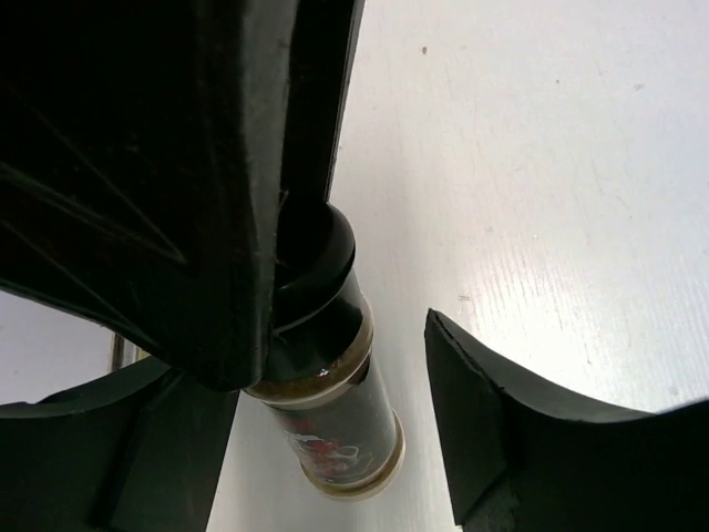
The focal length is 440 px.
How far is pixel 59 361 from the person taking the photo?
30.3cm

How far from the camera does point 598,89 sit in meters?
0.296

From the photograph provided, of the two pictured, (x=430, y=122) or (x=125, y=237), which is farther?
(x=430, y=122)

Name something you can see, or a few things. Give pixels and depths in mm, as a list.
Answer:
- shaker [338,416]: 118 mm

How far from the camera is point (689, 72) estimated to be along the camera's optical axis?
0.287 metres

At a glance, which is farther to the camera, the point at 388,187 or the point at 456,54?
the point at 456,54

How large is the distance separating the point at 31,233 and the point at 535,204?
274 mm

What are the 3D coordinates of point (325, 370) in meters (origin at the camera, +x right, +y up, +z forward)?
(-0.007, -0.023, 0.104)

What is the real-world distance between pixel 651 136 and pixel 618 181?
3.9 cm

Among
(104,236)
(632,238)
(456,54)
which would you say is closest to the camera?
(104,236)

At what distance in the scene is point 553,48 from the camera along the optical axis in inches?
12.32

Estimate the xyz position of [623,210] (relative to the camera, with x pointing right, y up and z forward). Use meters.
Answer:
(0.166, 0.039, 0.267)

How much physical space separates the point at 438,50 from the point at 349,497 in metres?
0.314

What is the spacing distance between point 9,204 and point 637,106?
0.343 meters

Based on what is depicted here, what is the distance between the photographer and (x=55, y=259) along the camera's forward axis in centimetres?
6.4

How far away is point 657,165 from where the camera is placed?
0.272 m

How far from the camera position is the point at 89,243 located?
0.061 meters

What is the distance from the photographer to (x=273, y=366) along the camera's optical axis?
0.325 feet
